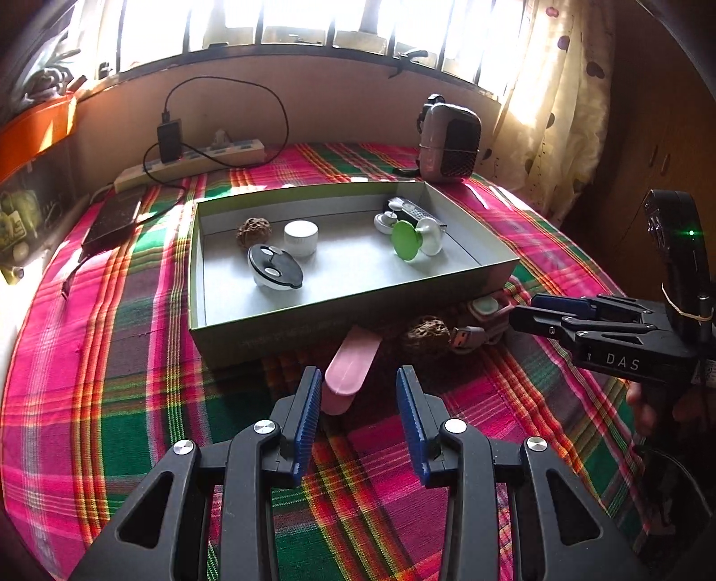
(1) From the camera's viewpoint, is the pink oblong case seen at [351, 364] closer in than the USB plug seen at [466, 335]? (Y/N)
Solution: Y.
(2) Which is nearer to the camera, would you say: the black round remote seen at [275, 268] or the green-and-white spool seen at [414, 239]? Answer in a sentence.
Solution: The nearer one is the black round remote.
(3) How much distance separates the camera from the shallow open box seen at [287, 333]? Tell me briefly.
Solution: Depth: 14.2 centimetres.
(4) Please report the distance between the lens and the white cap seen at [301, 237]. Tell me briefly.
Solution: Somewhere near 20.2 centimetres.
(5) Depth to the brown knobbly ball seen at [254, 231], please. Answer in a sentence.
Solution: The brown knobbly ball seen at [254, 231] sits about 19.5 centimetres away.
